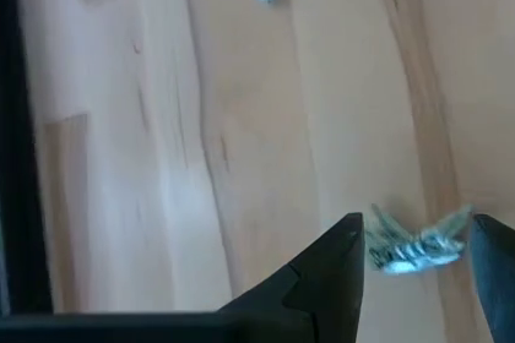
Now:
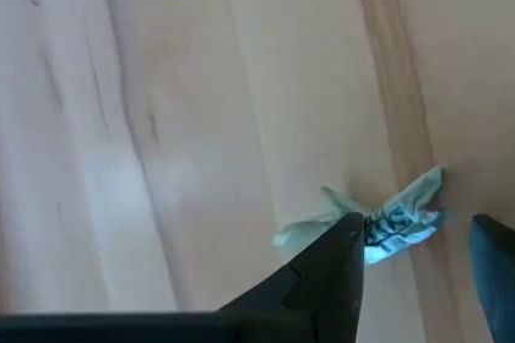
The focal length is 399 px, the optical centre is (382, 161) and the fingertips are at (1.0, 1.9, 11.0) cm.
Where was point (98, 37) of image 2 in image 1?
[185, 78]
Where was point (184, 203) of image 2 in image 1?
[246, 214]
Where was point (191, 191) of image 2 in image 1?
[253, 204]
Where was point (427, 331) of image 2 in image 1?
[447, 340]
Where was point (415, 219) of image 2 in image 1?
[444, 245]
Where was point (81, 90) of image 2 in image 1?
[166, 117]
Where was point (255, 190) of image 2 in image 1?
[307, 206]
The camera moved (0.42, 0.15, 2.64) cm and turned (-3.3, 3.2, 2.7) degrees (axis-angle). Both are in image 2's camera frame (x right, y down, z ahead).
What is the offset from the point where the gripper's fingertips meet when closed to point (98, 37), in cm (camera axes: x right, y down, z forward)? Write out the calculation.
Match in image 1: (185, 78)
Lens distortion: small
Without the rotation = (185, 78) rotated by (3.3, -3.2, -2.7) degrees = (149, 61)
Disparity in x = 149 - 98 = 51 px
Pixels from centre = 149 - 382 = -233 px
Depth = (focal length · move right - pixels from centre · move ahead) / disparity = (399 · 0.42 - (-233) · 2.64) / 51 = (167.58 - (-615.12)) / 51 = 782.7 / 51 = 15.3 cm
Right of the camera ≈ -11.0 cm
Down from the camera ≈ -4.9 cm
Offset = (right, down, depth) - fingertips = (-11.0, -4.9, 15.3) - (1.0, 1.9, 11.0) = (-12.0, -6.8, 4.3) cm
Is that point where the fingertips would close? no
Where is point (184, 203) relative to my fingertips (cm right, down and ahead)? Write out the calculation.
Match in image 1: (246, 214)
Lens distortion: small
Without the rotation = (246, 214) rotated by (3.3, -3.2, -2.7) degrees = (224, 199)
Disparity in x = 224 - 184 = 40 px
Pixels from centre = 224 - 382 = -158 px
Depth = (focal length · move right - pixels from centre · move ahead) / disparity = (399 · 0.42 - (-158) · 2.64) / 40 = (167.58 - (-417.12)) / 40 = 584.7 / 40 = 14.6 cm
Right of the camera = (x - centre x) · depth / focal length = (184 - 382) · 14.6 / 399 = -7.2 cm
Down from the camera = (y - centre y) · depth / focal length = (203 - 161) · 14.6 / 399 = 1.5 cm
Offset = (right, down, depth) - fingertips = (-7.2, 1.5, 14.6) - (1.0, 1.9, 11.0) = (-8.2, -0.4, 3.6) cm
Is that point where the fingertips would close? no
